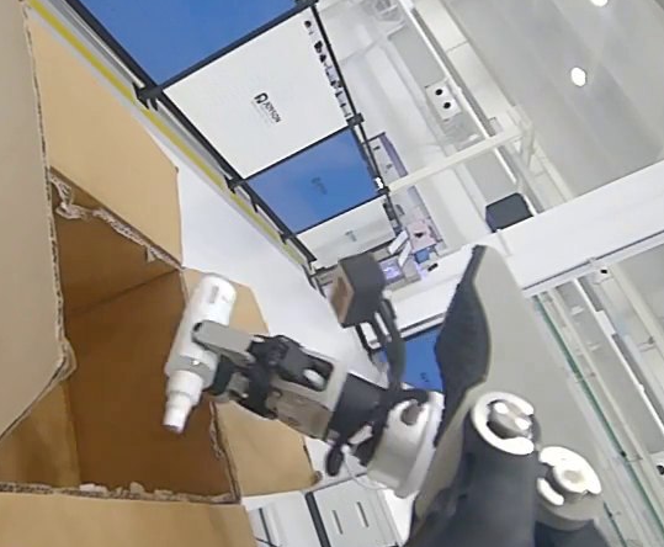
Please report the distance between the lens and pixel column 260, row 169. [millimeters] 4409 mm or so.
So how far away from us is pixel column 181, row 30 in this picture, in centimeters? The depth is 295.8 cm.
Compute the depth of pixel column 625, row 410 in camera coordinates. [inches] It's 287.1 in away.
